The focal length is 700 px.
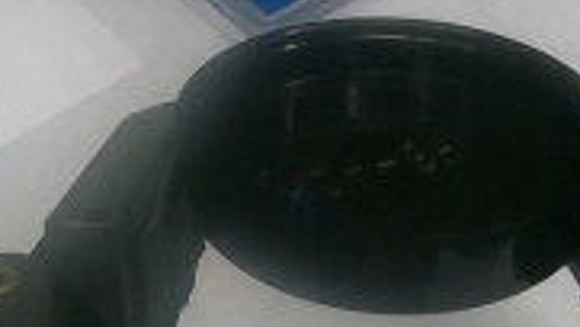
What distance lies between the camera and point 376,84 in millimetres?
95

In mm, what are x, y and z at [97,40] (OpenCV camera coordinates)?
(-61, -40, 225)

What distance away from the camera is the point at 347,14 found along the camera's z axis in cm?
24.6

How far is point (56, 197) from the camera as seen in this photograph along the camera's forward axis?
0.190 meters

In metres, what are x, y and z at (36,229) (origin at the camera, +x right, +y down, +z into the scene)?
(-0.065, 0.017, 0.183)

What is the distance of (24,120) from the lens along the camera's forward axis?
8.00 inches

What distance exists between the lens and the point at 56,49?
221 millimetres

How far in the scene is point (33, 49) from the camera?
0.720ft

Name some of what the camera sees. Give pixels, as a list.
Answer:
- black round cap [392,161]

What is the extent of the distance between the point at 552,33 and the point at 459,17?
3.6cm

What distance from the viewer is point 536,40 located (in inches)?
9.84

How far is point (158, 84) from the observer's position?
0.710ft
